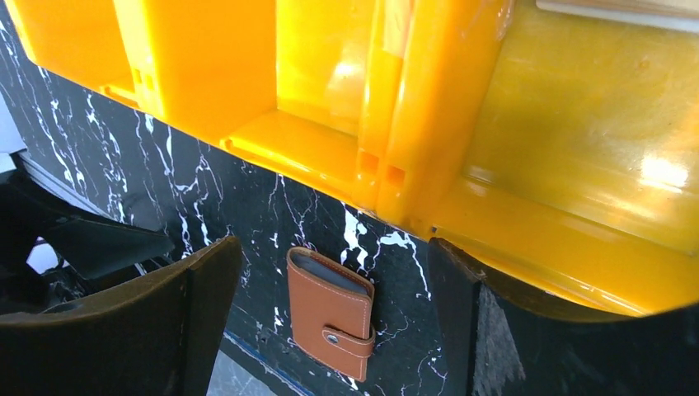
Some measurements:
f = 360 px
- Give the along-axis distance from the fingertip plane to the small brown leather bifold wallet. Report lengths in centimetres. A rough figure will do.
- Roughly 3cm
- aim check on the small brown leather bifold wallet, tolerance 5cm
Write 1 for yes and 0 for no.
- 0
